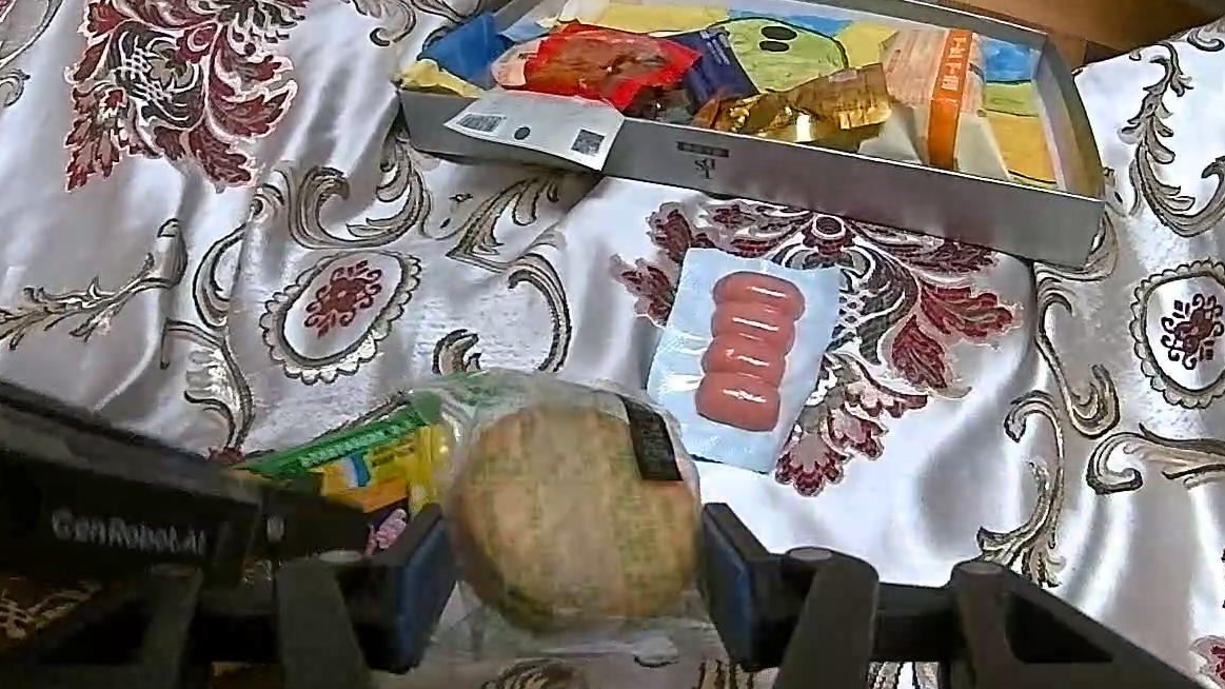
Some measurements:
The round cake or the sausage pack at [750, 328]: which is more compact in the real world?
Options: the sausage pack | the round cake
the round cake
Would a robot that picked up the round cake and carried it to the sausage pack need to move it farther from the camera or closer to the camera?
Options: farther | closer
farther
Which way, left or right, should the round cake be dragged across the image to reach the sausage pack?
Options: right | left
right
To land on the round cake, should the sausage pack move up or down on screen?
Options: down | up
down
